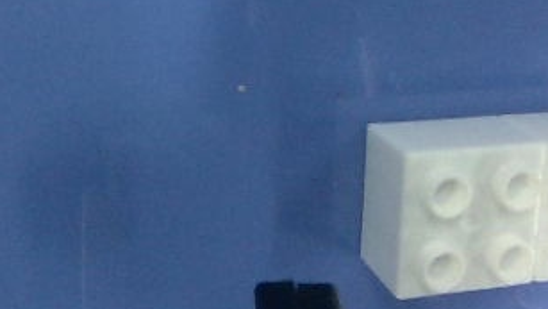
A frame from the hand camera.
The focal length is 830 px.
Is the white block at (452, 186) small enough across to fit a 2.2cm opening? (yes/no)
No
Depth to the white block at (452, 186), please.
Somewhere near 16.6cm.
